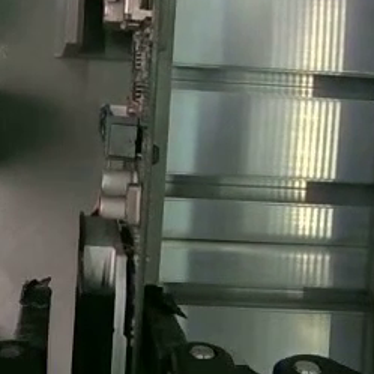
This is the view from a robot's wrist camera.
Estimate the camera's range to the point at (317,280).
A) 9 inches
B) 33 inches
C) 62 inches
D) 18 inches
A)

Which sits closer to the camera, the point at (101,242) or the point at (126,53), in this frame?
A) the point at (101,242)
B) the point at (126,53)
A)

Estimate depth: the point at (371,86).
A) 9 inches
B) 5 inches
A)

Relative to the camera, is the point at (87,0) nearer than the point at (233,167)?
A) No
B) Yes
B)

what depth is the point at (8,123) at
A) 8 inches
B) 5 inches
A)

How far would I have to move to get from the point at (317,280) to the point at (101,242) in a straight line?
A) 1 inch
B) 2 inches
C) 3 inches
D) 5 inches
D)

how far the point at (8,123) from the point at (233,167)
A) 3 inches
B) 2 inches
A)

